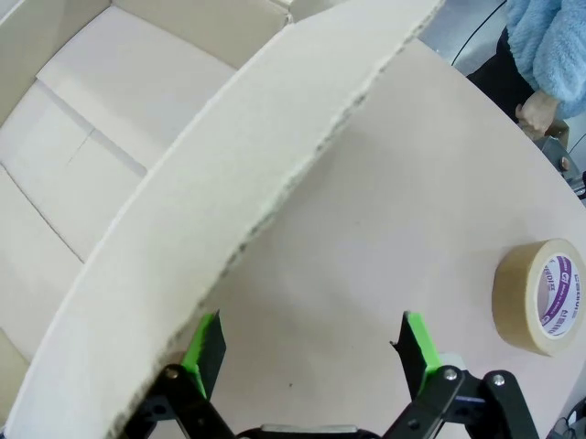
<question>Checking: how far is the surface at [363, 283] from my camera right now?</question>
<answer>26.9 cm</answer>
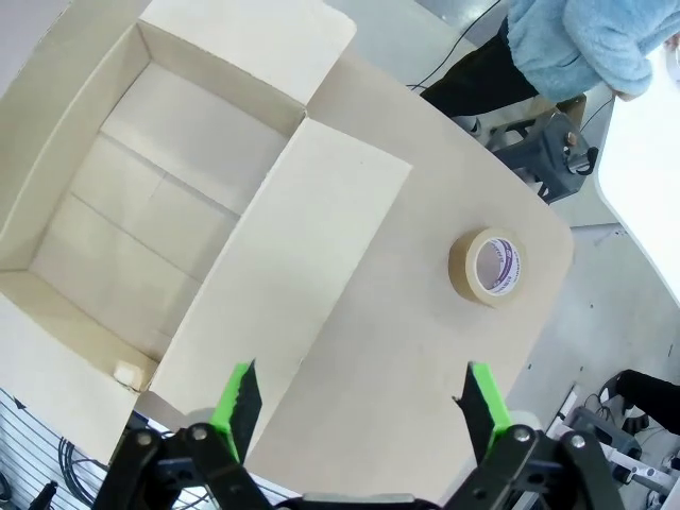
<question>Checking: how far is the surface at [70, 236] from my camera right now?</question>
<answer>43.7 cm</answer>
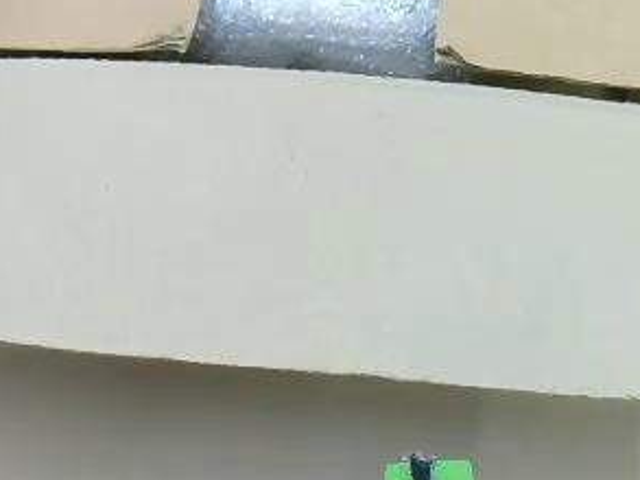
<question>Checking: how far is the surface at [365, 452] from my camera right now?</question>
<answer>36.5 cm</answer>
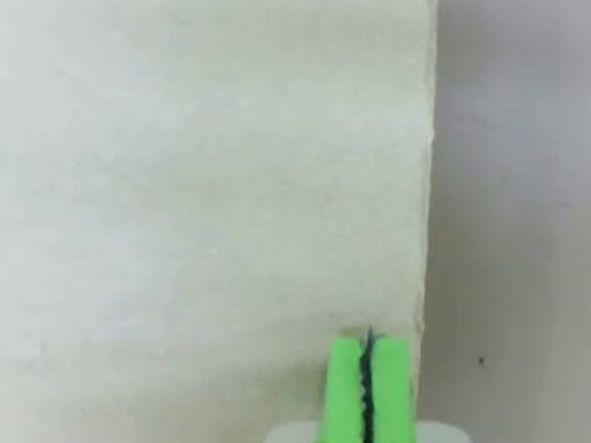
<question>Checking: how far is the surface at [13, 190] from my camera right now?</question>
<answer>13.8 cm</answer>
